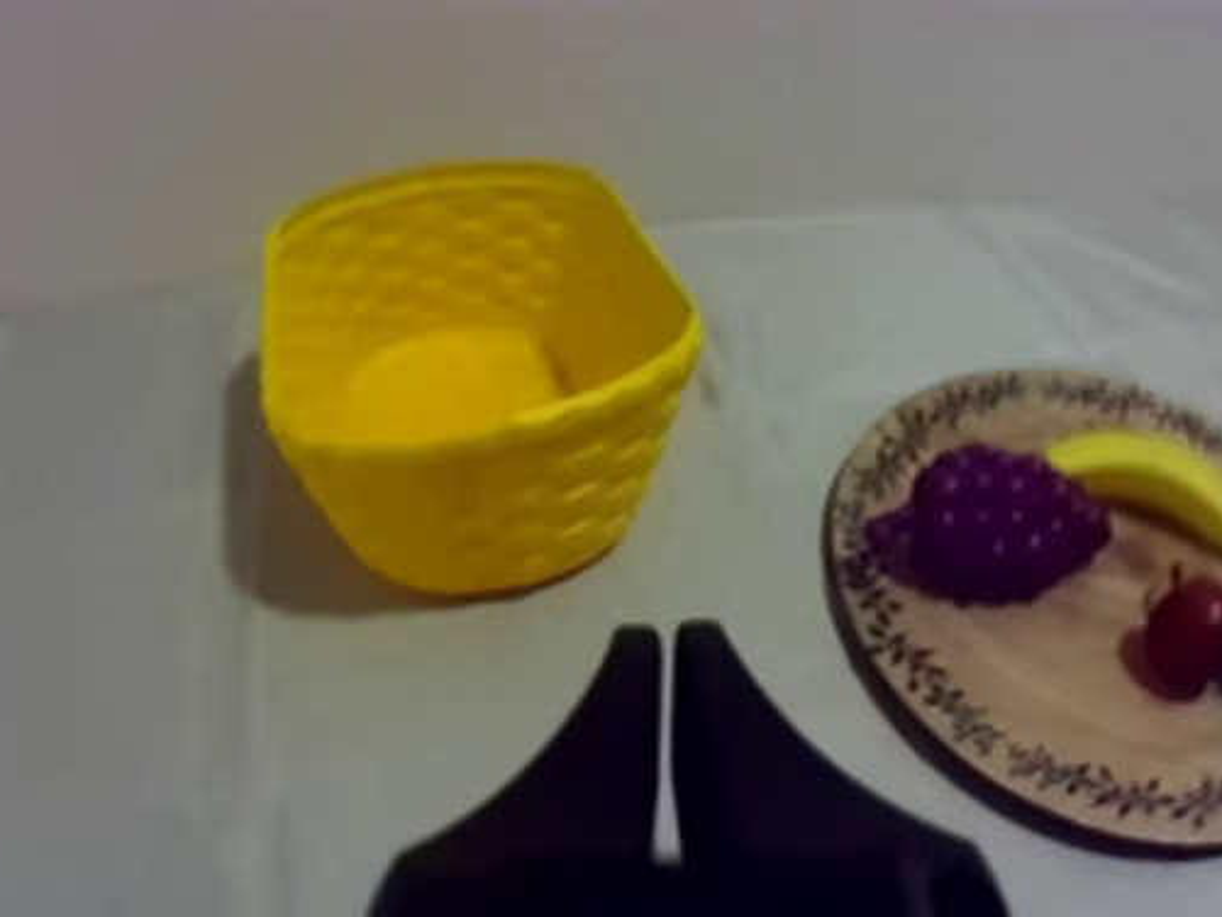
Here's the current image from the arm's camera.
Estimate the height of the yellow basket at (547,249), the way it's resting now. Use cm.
about 11.7 cm
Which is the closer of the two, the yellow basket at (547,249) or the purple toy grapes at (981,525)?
the purple toy grapes
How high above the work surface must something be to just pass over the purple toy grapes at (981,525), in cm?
about 6.6 cm
